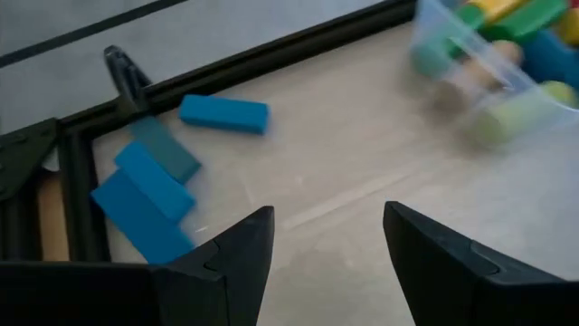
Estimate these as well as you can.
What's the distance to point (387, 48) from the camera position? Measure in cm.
28.3
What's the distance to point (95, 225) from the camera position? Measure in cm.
22.8
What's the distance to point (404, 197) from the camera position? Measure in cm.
23.4
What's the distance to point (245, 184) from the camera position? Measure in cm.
24.7
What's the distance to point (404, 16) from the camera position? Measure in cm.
28.5
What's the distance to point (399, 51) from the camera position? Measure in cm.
28.1
